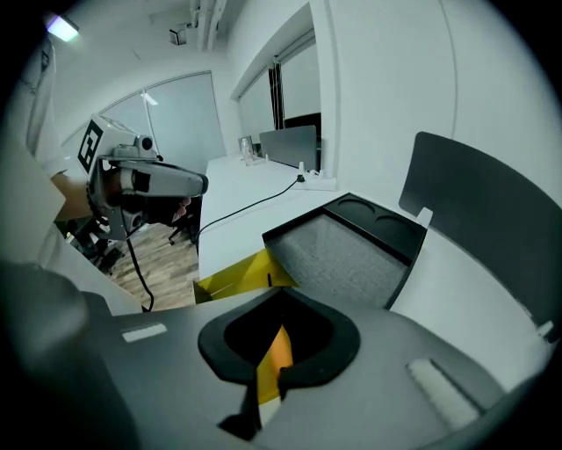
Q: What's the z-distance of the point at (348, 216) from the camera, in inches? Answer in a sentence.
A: The distance from the camera to the point at (348, 216) is 9.6 inches.
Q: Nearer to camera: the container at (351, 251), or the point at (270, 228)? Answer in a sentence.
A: Comparing the container at (351, 251) and the point at (270, 228), the smaller distance from the camera belongs to the container at (351, 251).
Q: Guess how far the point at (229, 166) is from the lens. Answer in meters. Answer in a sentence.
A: The point at (229, 166) appears at a camera distance of 1.209 meters.
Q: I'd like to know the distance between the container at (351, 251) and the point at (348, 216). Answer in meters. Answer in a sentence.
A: Measured in 3D, the distance from the container at (351, 251) to the point at (348, 216) is 0.080 meters.
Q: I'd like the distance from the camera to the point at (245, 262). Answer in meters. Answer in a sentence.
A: Measured from the camera, the point at (245, 262) is 0.227 meters away.
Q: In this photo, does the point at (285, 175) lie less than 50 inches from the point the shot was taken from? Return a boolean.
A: True
